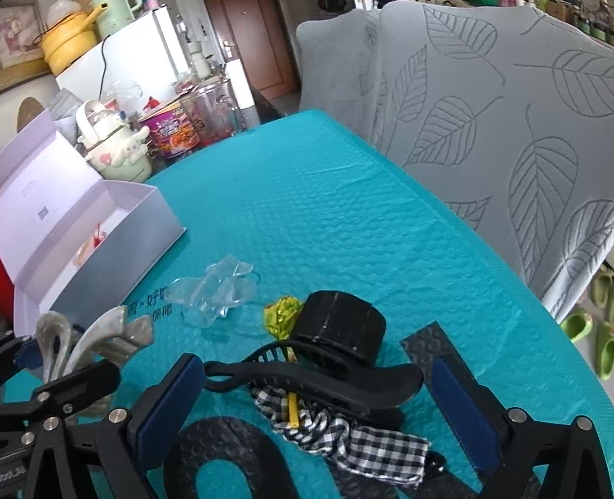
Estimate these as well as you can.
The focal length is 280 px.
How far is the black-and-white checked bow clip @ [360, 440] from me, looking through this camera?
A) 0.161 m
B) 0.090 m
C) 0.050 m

B

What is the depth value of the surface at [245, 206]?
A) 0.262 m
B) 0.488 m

A

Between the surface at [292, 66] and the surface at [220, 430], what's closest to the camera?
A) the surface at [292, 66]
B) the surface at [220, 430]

B

